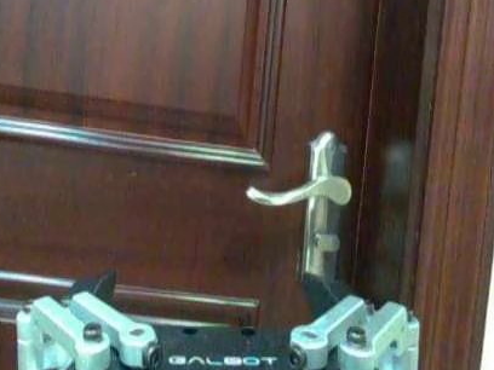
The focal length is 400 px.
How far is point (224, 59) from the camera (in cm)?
47.2
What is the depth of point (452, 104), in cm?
37.1
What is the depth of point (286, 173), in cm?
47.9
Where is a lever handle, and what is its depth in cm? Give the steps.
Pixel: (334, 189)
Edges: (246, 192), (350, 190)
Size in pixels = √((350 - 246)² + (192 - 190)²) = 104 px
Physical size ≈ 11.9 cm
Distance = focal length × physical size / size in pixels = 400 × 11.9 / 104 = 45.8 cm
